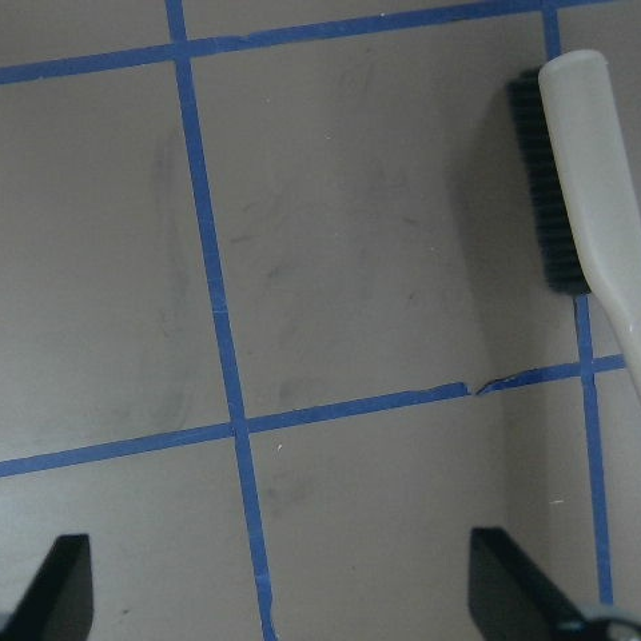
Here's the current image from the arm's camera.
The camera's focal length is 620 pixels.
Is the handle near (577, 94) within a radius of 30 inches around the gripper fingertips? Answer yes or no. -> Yes
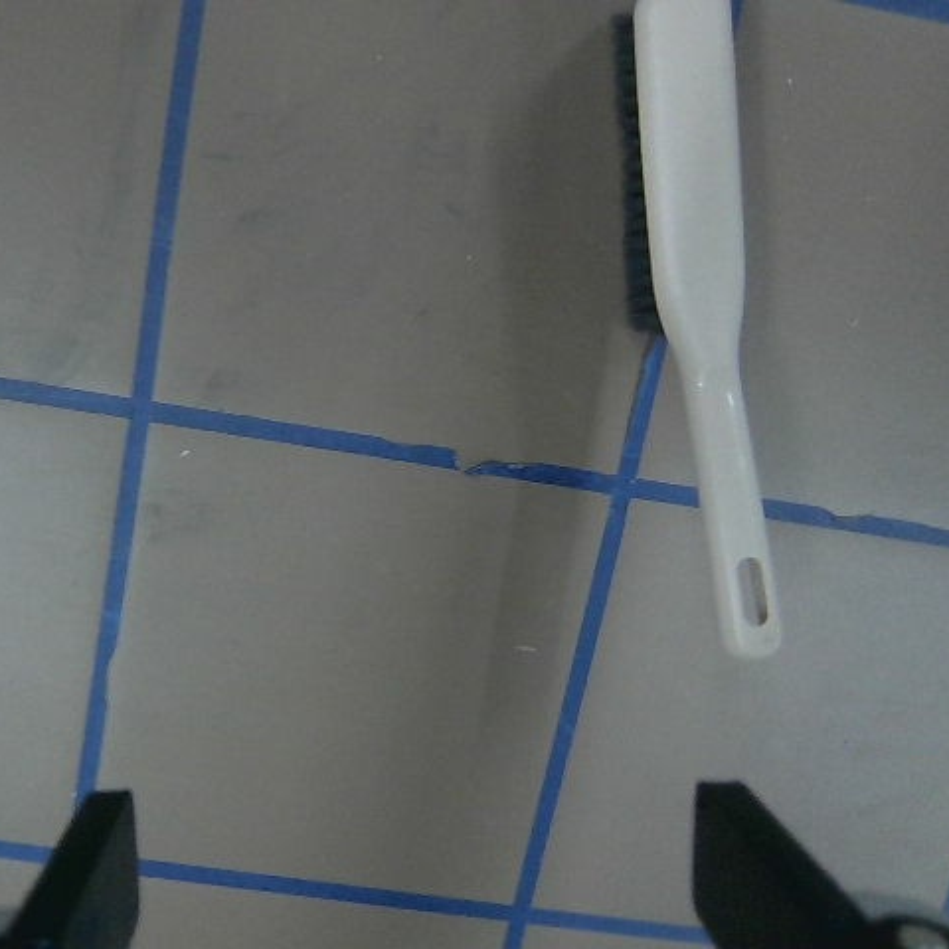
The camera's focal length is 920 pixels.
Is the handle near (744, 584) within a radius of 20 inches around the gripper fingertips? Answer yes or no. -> Yes
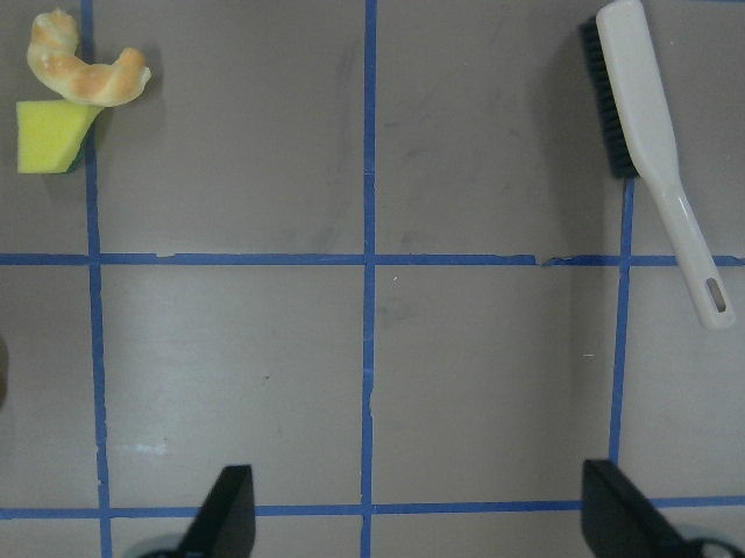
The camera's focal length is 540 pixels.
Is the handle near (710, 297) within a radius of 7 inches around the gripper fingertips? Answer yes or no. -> No
